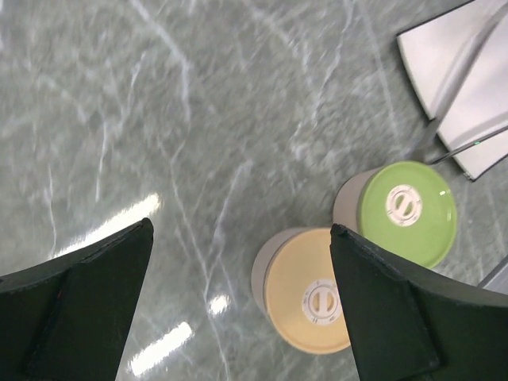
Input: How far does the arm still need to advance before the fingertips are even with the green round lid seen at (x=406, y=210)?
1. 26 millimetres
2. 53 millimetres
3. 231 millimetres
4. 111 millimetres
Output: 4
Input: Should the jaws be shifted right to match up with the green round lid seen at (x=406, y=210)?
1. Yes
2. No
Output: 1
